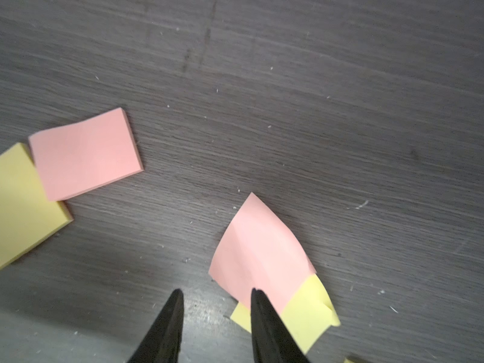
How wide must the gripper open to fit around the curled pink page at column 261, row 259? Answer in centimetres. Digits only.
7.6
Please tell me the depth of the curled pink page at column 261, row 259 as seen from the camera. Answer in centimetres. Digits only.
17.2
